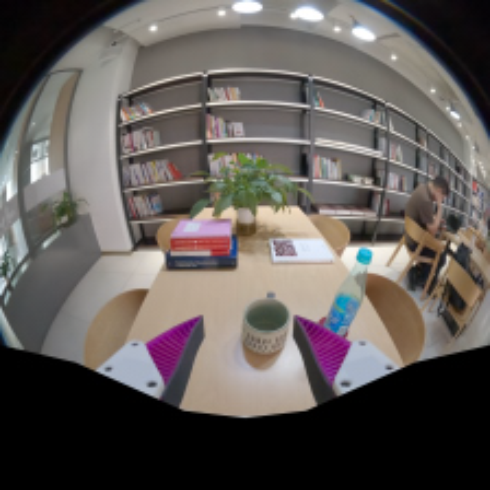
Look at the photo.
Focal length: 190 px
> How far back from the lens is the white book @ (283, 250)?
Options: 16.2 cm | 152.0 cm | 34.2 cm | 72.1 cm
72.1 cm
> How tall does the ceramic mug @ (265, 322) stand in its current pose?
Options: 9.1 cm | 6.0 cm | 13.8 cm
9.1 cm
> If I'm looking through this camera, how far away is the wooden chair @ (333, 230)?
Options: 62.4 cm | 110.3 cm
110.3 cm
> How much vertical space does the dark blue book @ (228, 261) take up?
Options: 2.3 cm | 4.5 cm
4.5 cm
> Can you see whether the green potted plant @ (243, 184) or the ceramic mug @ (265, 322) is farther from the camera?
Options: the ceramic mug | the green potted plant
the green potted plant
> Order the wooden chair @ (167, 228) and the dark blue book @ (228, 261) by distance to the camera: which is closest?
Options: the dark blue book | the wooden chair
the dark blue book
